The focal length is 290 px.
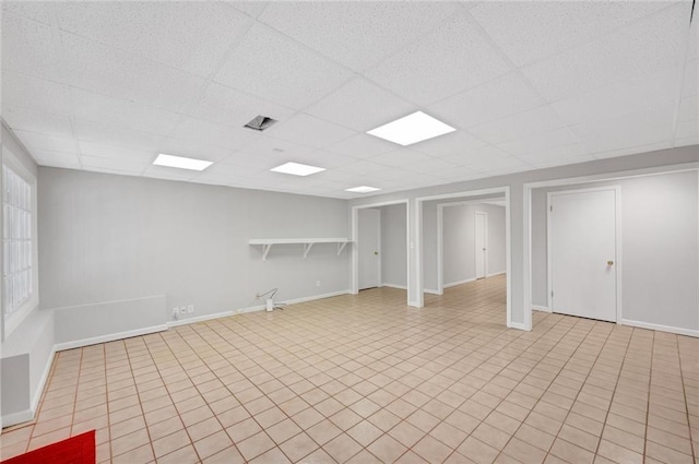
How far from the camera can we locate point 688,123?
259 cm

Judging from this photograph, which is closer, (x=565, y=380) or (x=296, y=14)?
(x=296, y=14)

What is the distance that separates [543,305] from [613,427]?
12.0ft

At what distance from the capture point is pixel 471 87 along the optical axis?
191cm

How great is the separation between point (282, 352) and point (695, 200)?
594 centimetres

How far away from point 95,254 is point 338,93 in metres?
4.36

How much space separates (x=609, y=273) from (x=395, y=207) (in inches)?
188

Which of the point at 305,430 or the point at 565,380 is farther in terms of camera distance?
the point at 565,380

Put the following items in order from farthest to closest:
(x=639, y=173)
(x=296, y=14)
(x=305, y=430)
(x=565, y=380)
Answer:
(x=639, y=173), (x=565, y=380), (x=305, y=430), (x=296, y=14)

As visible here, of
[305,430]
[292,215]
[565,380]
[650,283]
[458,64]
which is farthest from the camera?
[292,215]

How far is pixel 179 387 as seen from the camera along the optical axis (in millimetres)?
2869

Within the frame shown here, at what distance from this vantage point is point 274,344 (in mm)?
3986

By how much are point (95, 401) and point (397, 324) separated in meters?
3.75

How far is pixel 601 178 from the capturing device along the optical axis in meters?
3.81

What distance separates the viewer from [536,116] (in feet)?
7.86

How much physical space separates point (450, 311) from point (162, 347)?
4738mm

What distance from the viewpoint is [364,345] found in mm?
3898

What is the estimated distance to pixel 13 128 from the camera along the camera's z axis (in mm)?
2523

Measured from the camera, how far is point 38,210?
3.78 m

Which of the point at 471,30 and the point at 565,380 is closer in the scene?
the point at 471,30

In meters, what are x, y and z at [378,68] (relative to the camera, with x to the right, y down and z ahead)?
(0.17, -0.94, 1.68)

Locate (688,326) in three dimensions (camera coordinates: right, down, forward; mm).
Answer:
(4741, 1328, 4094)

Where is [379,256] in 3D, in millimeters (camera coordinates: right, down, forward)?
(865, 692, 8430)
